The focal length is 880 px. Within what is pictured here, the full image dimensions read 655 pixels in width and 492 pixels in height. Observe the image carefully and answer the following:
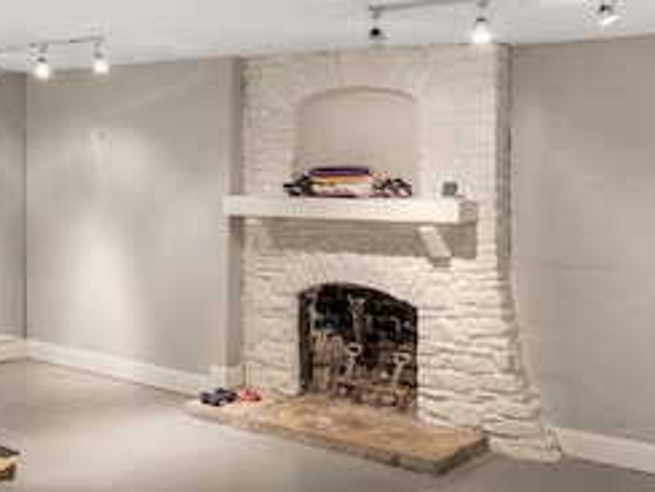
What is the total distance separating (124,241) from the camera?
6.90m

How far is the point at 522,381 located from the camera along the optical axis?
5336 mm

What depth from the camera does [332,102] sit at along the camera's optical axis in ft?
20.0

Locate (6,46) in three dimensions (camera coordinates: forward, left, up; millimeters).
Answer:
(5808, 2148, 1340)

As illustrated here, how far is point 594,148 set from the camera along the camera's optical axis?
509 centimetres

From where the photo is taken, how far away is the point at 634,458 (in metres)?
5.10

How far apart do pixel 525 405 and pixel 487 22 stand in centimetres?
229

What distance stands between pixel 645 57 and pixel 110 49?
3.47 metres

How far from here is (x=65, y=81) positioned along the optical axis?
720 cm

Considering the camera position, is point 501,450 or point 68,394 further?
point 68,394

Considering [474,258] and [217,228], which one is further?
[217,228]

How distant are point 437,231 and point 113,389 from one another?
2884 millimetres

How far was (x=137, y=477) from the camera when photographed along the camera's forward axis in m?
4.82

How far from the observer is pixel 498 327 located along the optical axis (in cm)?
531

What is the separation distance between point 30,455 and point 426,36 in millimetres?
3320

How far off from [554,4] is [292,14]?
1.32 meters

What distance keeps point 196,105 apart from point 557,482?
3.55 meters

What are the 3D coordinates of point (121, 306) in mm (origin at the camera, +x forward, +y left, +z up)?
(6969, 1620, -461)

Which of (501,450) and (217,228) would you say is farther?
(217,228)

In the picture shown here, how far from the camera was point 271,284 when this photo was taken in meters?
6.29

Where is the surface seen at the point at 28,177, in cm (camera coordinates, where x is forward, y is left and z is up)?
(753, 257, 60)
